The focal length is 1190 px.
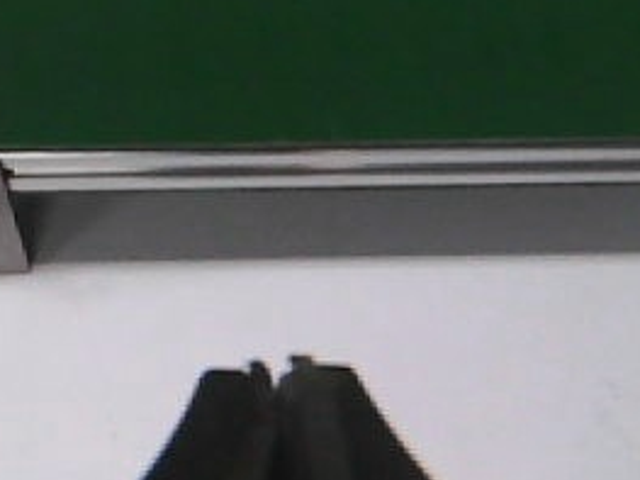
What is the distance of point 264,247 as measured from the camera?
396 millimetres

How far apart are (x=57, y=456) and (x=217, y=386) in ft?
0.841

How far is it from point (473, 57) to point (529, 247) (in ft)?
0.258

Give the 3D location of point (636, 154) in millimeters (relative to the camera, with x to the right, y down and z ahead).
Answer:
(90, -25, 345)

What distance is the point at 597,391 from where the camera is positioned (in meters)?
0.382

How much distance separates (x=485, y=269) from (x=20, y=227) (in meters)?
0.155

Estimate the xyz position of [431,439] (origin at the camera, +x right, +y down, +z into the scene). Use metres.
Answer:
(0.034, 0.061, 0.371)

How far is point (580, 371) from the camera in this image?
385 millimetres

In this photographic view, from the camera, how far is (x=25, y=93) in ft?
1.105

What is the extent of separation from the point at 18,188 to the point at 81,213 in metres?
0.059

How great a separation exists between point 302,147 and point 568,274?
0.114m

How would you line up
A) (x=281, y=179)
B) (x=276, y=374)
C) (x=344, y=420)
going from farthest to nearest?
(x=276, y=374), (x=281, y=179), (x=344, y=420)

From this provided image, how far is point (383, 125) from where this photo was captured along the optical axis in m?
0.341

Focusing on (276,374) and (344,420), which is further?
(276,374)

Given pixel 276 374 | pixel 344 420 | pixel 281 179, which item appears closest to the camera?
pixel 344 420

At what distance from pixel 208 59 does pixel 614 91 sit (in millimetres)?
120

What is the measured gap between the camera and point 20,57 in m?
0.343

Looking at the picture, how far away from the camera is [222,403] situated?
0.114 m

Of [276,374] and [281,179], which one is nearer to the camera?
[281,179]

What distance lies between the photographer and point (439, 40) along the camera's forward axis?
0.356 metres

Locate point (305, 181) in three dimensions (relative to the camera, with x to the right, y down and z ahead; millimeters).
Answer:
(-4, -17, 345)

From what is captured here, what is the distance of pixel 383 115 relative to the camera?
34.3 cm
